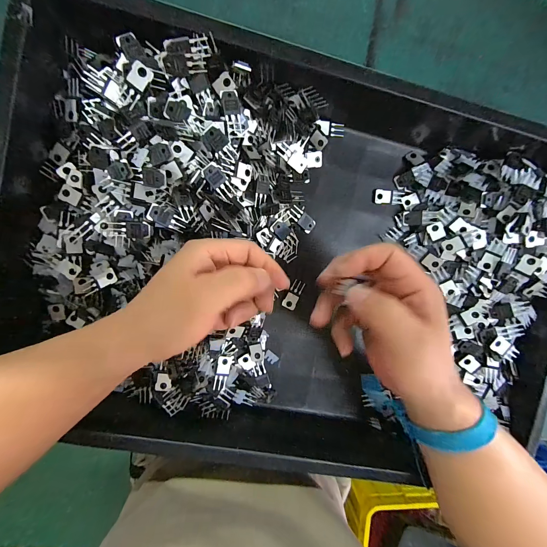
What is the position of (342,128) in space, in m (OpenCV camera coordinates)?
(0.076, -0.160, 0.301)

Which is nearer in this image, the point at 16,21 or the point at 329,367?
the point at 16,21

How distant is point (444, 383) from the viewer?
187 mm

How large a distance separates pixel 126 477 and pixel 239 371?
1.124ft

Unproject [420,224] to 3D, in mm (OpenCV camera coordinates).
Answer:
(164, -55, 304)

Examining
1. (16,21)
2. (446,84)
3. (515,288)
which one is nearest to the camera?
(16,21)

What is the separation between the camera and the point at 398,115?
304 mm

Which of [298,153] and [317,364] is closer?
[298,153]

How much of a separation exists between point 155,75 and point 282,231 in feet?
0.564

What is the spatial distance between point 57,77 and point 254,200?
0.202 meters

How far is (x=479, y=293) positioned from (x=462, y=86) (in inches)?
9.61

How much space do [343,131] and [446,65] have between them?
0.498 feet

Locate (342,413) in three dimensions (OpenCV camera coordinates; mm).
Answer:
(85, 172, 333)

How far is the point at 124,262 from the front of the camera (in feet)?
0.859

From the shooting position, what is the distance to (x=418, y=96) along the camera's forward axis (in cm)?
29.2

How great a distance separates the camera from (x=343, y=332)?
228mm

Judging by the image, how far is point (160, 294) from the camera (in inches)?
7.01

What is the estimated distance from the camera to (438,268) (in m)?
0.295

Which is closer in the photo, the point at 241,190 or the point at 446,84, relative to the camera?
the point at 241,190

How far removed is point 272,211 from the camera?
0.283 meters

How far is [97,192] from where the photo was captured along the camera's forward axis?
242mm

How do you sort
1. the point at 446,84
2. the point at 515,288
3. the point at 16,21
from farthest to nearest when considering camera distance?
the point at 446,84, the point at 515,288, the point at 16,21

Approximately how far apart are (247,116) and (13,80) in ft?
0.593
